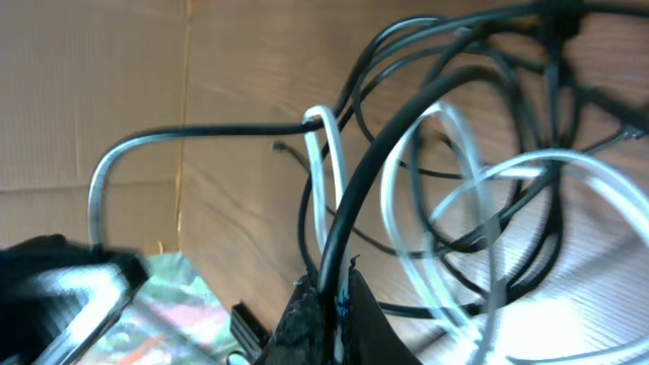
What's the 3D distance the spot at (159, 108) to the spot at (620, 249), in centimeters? ~83.0cm
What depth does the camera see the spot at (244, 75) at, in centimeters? ~57.7cm
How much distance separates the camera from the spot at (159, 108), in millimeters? ~772mm
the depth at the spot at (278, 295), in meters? ~0.549m
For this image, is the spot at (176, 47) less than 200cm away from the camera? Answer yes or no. Yes
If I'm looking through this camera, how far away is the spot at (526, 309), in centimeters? ~26.8cm
